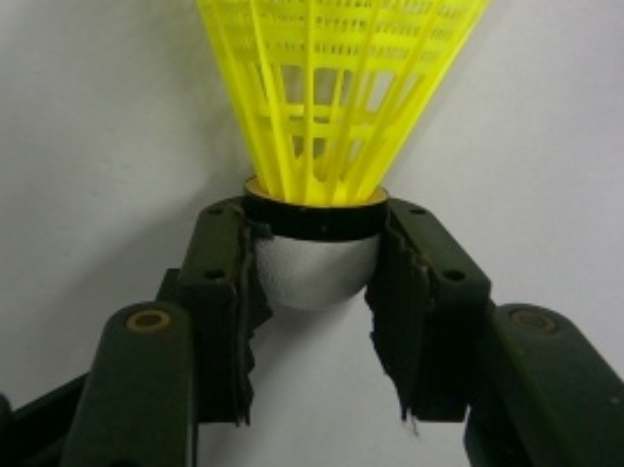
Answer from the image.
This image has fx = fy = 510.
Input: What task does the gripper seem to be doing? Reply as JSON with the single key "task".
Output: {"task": "grasping a shuttlecock"}
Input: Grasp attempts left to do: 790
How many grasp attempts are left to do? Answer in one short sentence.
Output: There are 790 grasp attempts left to do.
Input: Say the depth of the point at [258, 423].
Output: 11.5 cm
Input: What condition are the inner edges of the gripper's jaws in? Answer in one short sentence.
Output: The inner edges look ragged and torn.
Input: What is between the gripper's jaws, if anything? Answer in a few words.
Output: a yellow shuttlecock with a white base
